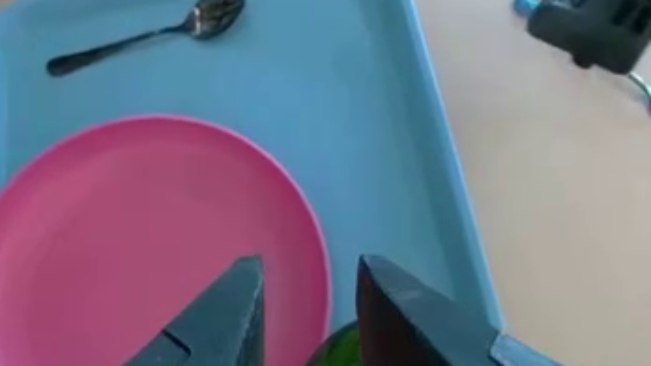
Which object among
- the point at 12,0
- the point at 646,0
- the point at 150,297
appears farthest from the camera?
the point at 12,0

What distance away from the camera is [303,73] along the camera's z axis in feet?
1.556

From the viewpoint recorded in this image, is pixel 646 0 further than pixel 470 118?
No

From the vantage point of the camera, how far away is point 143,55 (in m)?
0.485

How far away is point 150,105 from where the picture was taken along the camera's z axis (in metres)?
0.467

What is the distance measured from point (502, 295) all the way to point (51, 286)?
1.008 ft

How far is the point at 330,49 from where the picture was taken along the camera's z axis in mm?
481

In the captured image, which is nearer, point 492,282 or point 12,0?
point 492,282

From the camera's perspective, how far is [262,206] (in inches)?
16.58

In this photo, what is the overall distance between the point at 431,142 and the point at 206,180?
16.2cm

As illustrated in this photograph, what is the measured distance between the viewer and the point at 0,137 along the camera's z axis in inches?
17.98

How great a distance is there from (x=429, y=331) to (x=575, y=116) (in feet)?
1.392

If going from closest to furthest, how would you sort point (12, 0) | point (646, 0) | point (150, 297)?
point (646, 0), point (150, 297), point (12, 0)

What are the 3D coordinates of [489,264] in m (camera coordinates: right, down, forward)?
(0.109, 0.055, 0.421)

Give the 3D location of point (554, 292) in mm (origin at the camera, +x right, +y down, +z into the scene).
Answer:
(149, 72, 414)

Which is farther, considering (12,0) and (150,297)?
(12,0)

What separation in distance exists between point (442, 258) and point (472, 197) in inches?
2.07

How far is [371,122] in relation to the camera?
1.498ft

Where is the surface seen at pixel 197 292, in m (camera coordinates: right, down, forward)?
(-0.088, 0.074, 0.406)

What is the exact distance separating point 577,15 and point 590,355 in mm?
213

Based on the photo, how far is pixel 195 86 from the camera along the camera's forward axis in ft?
1.549

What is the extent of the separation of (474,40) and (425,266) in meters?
0.188

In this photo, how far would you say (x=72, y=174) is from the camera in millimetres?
427
